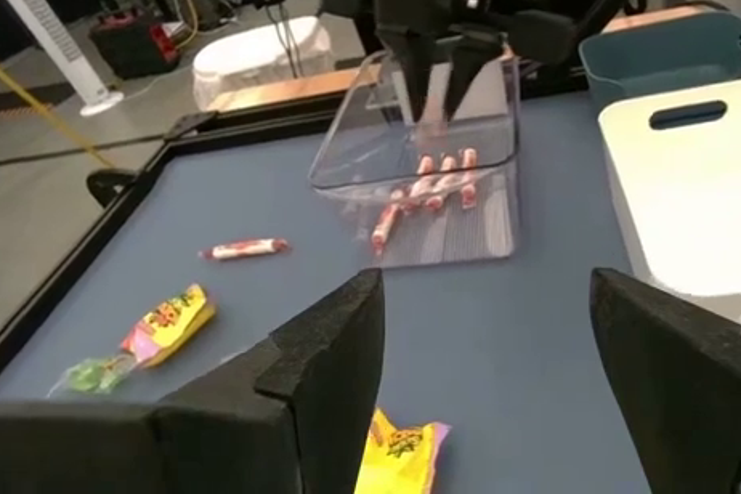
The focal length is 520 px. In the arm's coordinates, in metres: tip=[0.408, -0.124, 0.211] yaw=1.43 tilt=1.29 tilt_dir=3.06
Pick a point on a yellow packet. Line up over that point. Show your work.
Yellow packet: at (400, 453)
Going straight down, the gripper lands: below the image
Offset right in the image ≈ -0.073 m
Offset up in the image ≈ 0.078 m
Image right, in the arm's axes = (cos(yaw), sin(yaw)) = (cos(1.43), sin(1.43)) = (0.140, 0.990)
Image up, in the arm's axes = (-sin(yaw), cos(yaw)) = (-0.990, 0.140)
Move = offset right × image right + offset up × image up = -0.073 × (0.140, 0.990) + 0.078 × (-0.990, 0.140) = (-0.087, -0.061) m
Goal = tip + move = (0.408, -0.124) + (-0.087, -0.061) = (0.321, -0.185) m
Distance to move = √((-0.087)² + (-0.061)²) = 0.106 m
Lined up already (within 0.02 m)? 0.106 ≥ 0.02, so no
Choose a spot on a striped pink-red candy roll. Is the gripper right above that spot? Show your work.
Striped pink-red candy roll: at (469, 191)
Going straight down, the gripper lands: below the image
Offset right in the image ≈ -0.015 m
Offset up in the image ≈ 0.221 m
Image right, in the arm's axes = (cos(yaw), sin(yaw)) = (cos(1.43), sin(1.43)) = (0.140, 0.990)
Image up, in the arm's axes = (-sin(yaw), cos(yaw)) = (-0.990, 0.140)
Move = offset right × image right + offset up × image up = -0.015 × (0.140, 0.990) + 0.221 × (-0.990, 0.140) = (-0.221, 0.016) m
Goal = tip + move = (0.408, -0.124) + (-0.221, 0.016) = (0.187, -0.108) m
Distance to move = √((-0.221)² + 0.016²) = 0.222 m
Lined up (within 0.02 m)? 0.222 ≥ 0.02, so no
